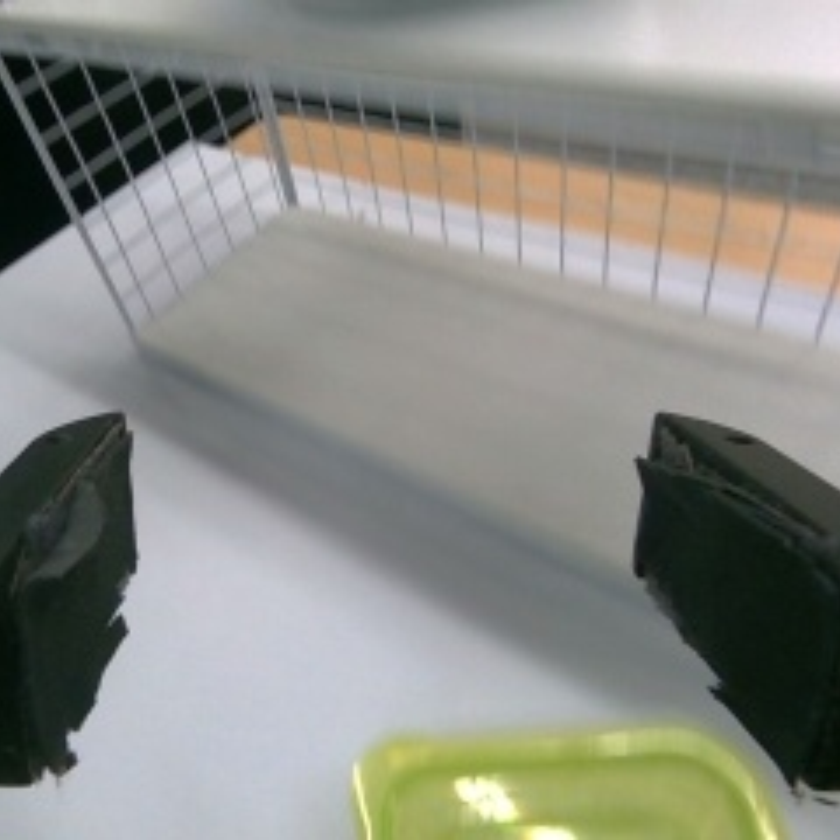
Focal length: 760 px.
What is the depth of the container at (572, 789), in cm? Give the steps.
Physical span: about 11.0 cm
Opposite edges: (355, 782), (761, 782)
Apparent span = 761 - 355 = 406 px
Distance from the camera = focal length * physical span / apparent span = 760 * 11.0 / 406 = 20.6 cm
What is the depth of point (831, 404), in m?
0.319
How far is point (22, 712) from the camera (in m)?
0.071
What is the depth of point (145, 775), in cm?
29.4
